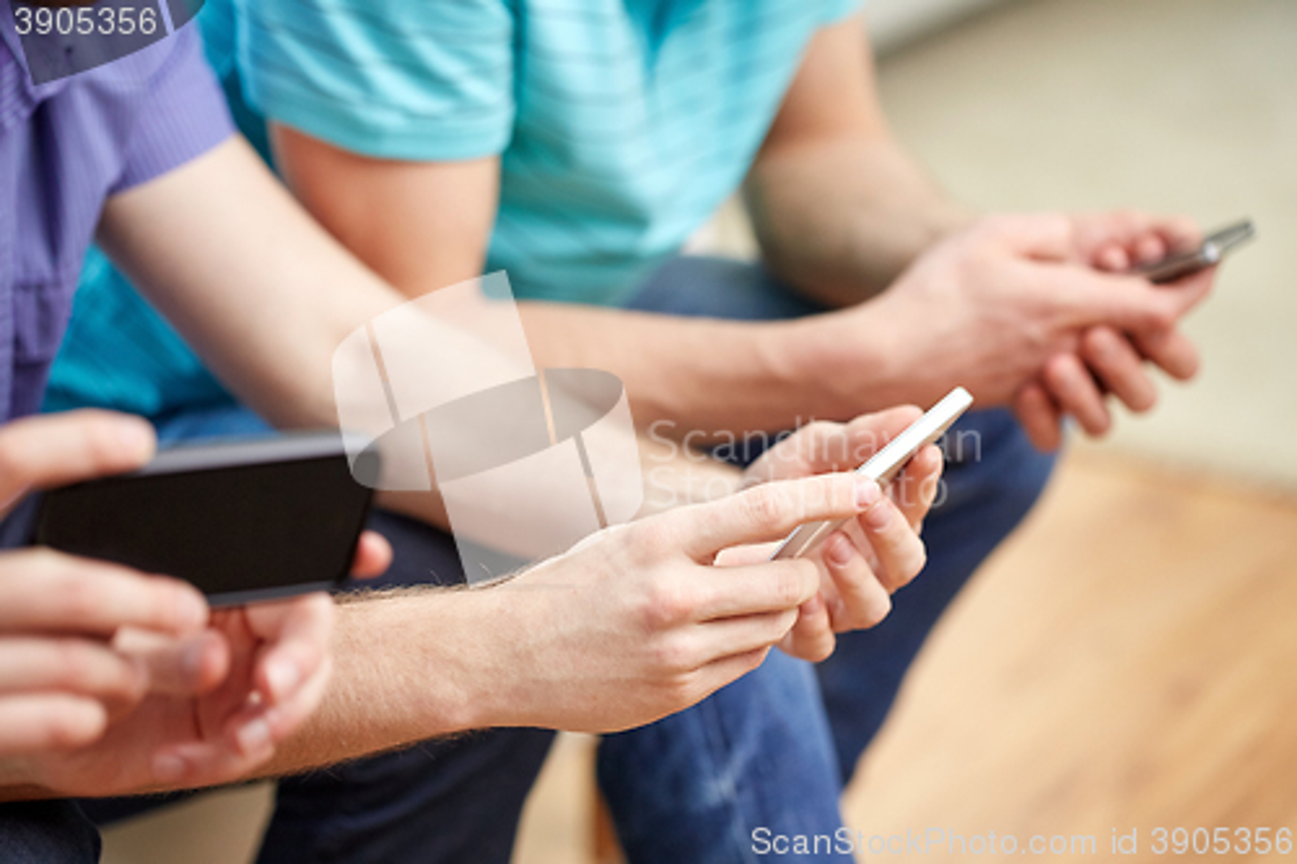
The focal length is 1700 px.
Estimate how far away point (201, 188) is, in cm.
80.1
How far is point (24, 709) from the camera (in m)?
0.567
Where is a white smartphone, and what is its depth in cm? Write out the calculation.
Position in the image: (885, 465)
Edge pixels: (771, 559), (966, 393)
Size in the image = sqrt((966 - 771)**2 + (559 - 393)**2) = 256 px
Actual size ~ 10.2 cm
Depth = focal length * actual size / size in the image = 1700 * 10.2 / 256 = 67.7 cm
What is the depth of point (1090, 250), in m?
0.993
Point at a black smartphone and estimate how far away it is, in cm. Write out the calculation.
Position in the image: (221, 517)
Edge pixels: (37, 522), (367, 512)
Size in the image = sqrt((367 - 37)**2 + (522 - 512)**2) = 330 px
Actual size ~ 11.3 cm
Depth = focal length * actual size / size in the image = 1700 * 11.3 / 330 = 58.2 cm
